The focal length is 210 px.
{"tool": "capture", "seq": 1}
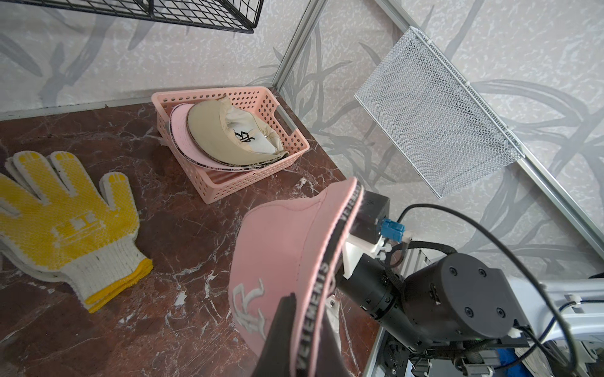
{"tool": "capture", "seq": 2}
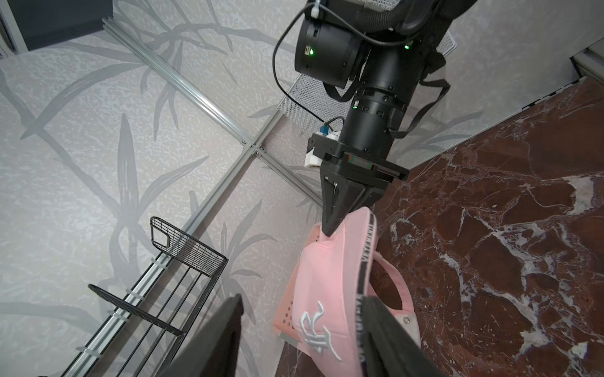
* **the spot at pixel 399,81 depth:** 20.3 cm
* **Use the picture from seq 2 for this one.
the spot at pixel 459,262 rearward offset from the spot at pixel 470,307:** 4.8 cm
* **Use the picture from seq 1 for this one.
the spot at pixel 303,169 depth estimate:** 63.4 cm
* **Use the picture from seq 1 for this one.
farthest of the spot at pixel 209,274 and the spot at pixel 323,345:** The spot at pixel 209,274
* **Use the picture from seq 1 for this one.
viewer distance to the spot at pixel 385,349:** 46.5 cm
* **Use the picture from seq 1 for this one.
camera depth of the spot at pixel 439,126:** 57.0 cm
